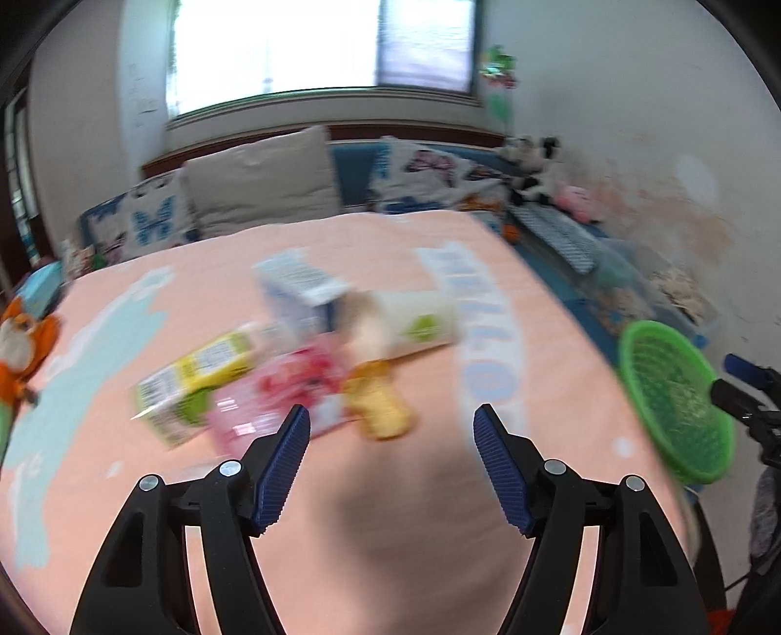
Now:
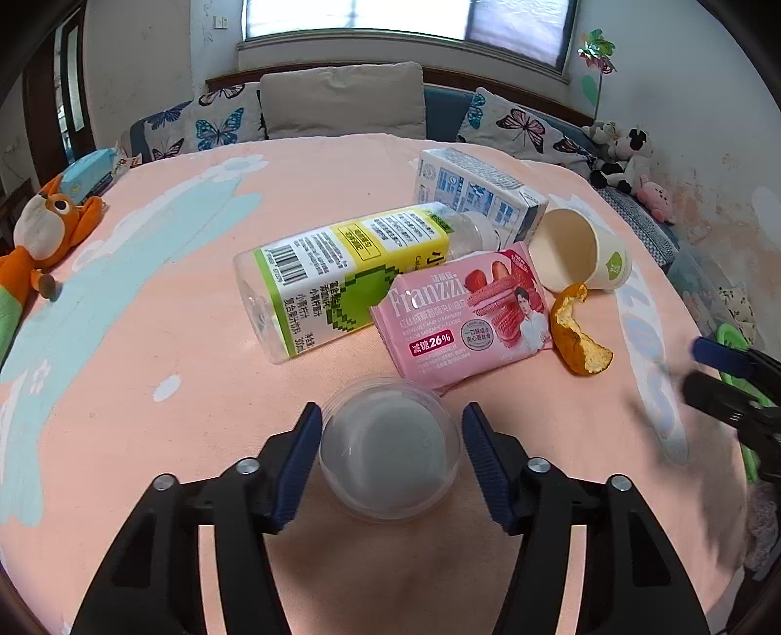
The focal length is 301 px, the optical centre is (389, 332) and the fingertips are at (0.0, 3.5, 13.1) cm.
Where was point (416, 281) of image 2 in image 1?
[226, 392]
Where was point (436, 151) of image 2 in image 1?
[268, 262]
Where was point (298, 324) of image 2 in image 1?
[164, 429]
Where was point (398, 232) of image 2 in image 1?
[213, 359]
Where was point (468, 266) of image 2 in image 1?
[265, 372]
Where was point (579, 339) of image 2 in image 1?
[367, 413]
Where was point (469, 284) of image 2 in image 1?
[263, 387]
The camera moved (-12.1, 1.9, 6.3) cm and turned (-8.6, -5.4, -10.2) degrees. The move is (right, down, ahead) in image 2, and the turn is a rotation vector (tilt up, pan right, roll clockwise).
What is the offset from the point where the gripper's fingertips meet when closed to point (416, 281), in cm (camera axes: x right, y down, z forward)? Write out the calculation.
In image 1: (226, 392)
Lens distortion: too large to triangulate
Depth by eye ≈ 14.9 cm
Right of the camera = (x - centre x) * depth / focal length = (416 - 389) * 14.9 / 301 = 1.3 cm
Down from the camera = (y - centre y) * depth / focal length = (281 - 332) * 14.9 / 301 = -2.5 cm
Offset = (right, down, depth) - fingertips = (1.3, -2.5, 14.9) - (0.0, 3.5, 13.1) = (1.3, -6.0, 1.8) cm
Between the fingers? no
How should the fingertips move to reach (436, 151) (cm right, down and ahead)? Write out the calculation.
In image 1: (268, 262)
Lens distortion: too large to triangulate
Depth by eye ≈ 21.9 cm
Right of the camera ≈ 3.9 cm
Down from the camera ≈ -15.3 cm
Offset = (right, down, depth) - fingertips = (3.9, -15.3, 21.9) - (0.0, 3.5, 13.1) = (3.9, -18.8, 8.8) cm
Between the fingers? no
